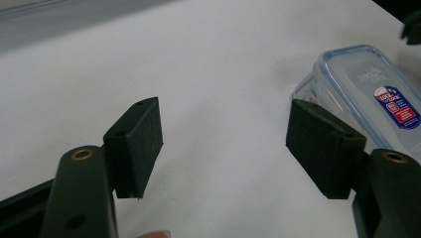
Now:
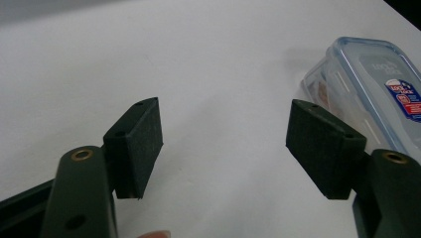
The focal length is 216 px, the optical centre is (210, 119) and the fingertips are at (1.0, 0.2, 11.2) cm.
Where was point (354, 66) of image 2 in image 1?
[343, 83]
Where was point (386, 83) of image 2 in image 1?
[375, 94]
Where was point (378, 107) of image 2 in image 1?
[370, 120]
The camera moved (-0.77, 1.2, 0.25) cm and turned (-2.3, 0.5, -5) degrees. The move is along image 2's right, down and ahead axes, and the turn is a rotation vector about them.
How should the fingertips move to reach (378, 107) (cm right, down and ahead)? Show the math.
Same point in image 1: (370, 120)
Lens distortion: small
Corrected for the turn = (370, 120) rotated by (2.3, -0.5, 5) degrees = (367, 125)
Shift in y = 125 - 107 = 18 px
Pixels from centre = 125 - 119 = 6 px
Depth = (focal length · move down - pixels from centre · move ahead) / shift = (216 · 1.2 - 6 · 0.25) / 18 = (259.2 - 1.5) / 18 = 257.7 / 18 = 14.3 cm
Right of the camera ≈ 11.3 cm
Down from the camera ≈ -0.8 cm
Offset = (right, down, depth) - fingertips = (11.3, -0.8, 14.3) - (1.0, 0.2, 11.2) = (10.3, -1.0, 3.1) cm
Between the fingers? no
